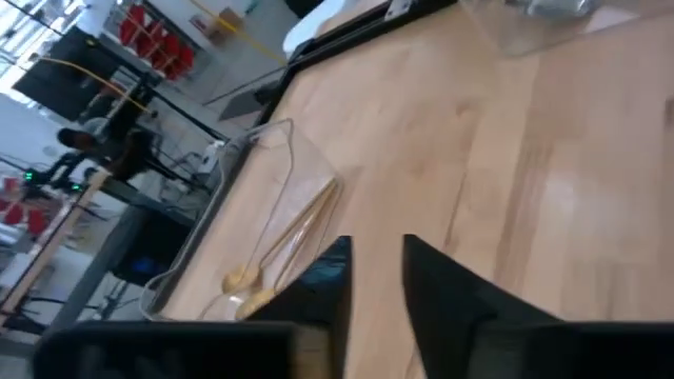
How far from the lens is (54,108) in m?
2.277

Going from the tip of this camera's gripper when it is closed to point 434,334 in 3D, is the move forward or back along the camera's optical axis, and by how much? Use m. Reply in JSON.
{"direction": "back", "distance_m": 0.035}

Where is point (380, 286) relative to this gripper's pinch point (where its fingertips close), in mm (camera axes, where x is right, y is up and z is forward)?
(29, -70, 216)

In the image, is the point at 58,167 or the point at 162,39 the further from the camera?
the point at 162,39

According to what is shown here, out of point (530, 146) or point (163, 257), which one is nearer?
point (530, 146)

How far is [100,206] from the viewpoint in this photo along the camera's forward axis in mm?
2658

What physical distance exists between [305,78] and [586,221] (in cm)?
62.4

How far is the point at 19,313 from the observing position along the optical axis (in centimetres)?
247.0

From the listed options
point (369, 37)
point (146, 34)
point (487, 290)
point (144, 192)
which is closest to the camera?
point (487, 290)

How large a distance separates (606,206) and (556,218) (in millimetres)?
31

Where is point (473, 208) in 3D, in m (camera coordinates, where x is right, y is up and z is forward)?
(0.120, -0.014, 0.305)

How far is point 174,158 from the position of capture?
3.369 m

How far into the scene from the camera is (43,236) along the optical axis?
2.322 meters

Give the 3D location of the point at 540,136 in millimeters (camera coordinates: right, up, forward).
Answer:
(178, 51, 300)

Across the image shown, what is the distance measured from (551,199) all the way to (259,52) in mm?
4768

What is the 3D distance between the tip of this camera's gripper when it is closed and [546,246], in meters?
0.200

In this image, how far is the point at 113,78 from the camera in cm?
246.0

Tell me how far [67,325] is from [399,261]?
8.923 ft

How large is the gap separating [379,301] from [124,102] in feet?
9.456

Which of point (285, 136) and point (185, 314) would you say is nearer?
point (185, 314)

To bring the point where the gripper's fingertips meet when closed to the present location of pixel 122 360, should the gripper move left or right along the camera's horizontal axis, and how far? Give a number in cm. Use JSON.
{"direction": "left", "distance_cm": 3.3}

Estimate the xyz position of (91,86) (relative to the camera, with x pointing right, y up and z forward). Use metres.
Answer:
(-1.752, 0.755, 2.382)

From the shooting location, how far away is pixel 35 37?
13.010 ft

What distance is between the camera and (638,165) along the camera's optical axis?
23.8cm

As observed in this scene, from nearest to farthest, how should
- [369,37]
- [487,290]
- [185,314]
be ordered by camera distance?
[487,290], [185,314], [369,37]

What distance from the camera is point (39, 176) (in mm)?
2434

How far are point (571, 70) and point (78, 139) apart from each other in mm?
3482
